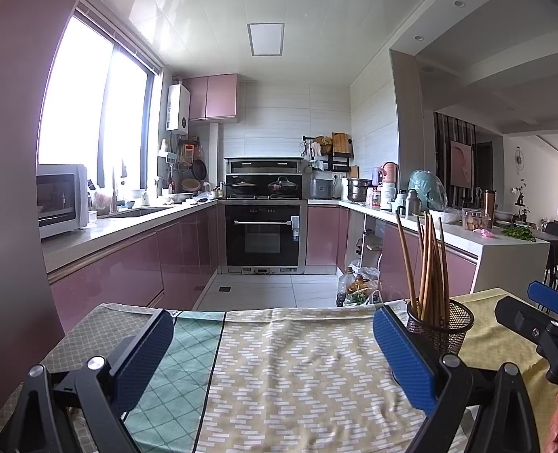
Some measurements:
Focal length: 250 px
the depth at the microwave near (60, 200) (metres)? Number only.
0.62
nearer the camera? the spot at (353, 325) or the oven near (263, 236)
spot at (353, 325)
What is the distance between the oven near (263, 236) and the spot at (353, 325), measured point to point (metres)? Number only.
2.18
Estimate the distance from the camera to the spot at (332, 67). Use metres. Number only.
2.30
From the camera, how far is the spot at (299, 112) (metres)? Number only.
2.86
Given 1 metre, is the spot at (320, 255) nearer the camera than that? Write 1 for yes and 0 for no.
0
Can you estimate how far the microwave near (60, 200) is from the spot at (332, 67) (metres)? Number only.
2.73
